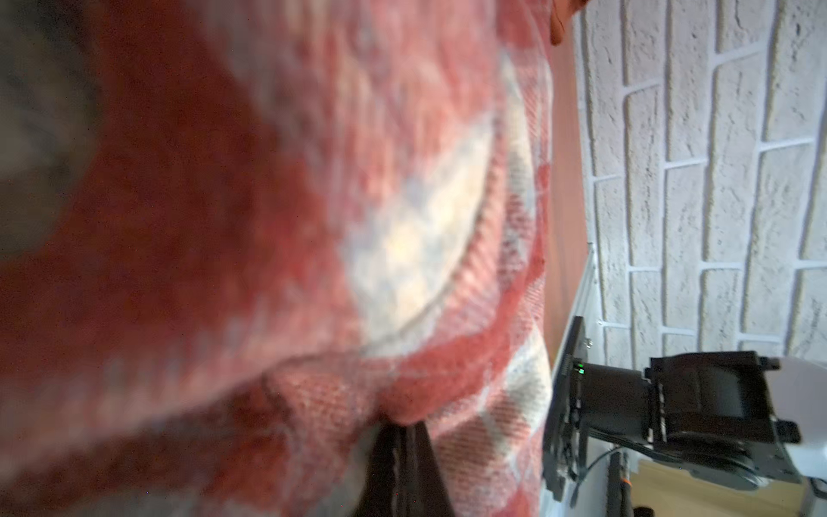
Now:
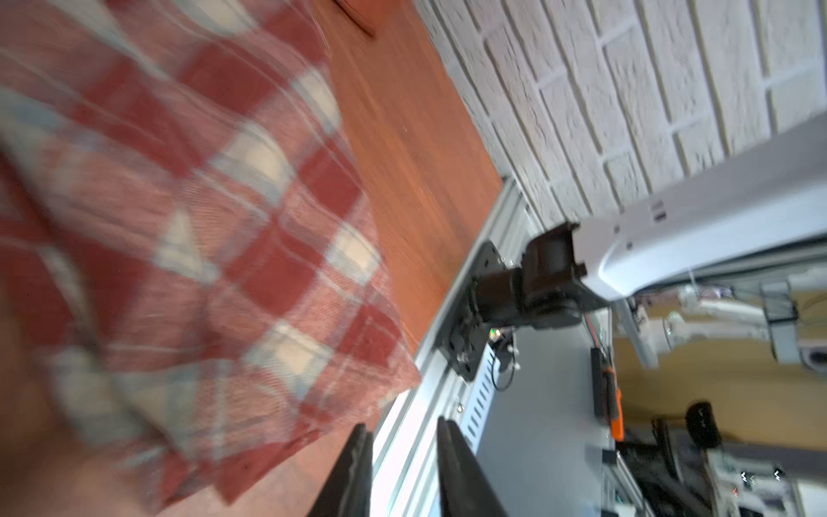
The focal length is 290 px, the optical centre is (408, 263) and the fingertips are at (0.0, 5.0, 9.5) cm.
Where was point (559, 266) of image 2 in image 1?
[736, 409]
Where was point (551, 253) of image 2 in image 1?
[718, 385]
